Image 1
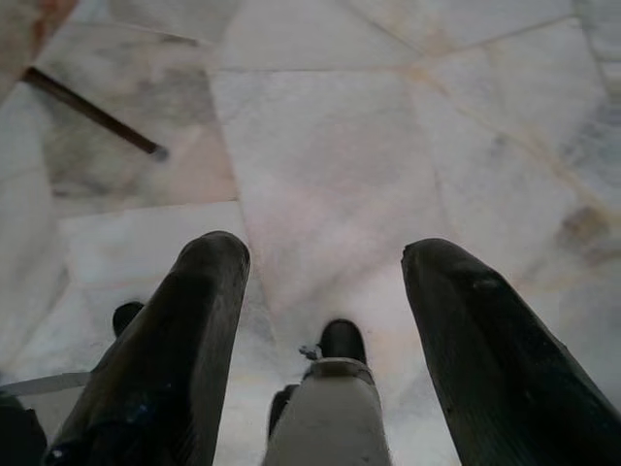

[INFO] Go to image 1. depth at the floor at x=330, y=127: 0.66 meters
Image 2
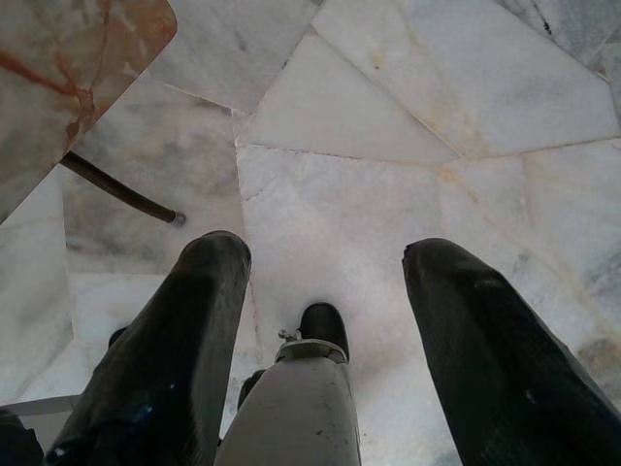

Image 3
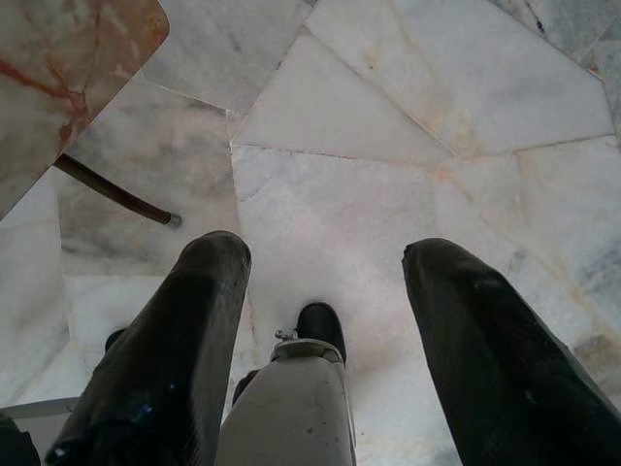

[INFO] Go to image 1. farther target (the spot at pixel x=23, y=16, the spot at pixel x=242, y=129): the spot at pixel x=242, y=129
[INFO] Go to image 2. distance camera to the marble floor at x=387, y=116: 0.65 meters
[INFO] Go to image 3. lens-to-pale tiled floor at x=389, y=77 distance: 0.66 meters
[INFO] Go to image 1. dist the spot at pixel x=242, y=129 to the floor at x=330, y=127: 0.15 meters
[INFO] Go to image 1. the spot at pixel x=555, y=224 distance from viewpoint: 0.63 meters
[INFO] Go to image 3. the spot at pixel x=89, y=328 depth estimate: 0.65 meters
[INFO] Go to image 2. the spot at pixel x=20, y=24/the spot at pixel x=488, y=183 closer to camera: the spot at pixel x=20, y=24
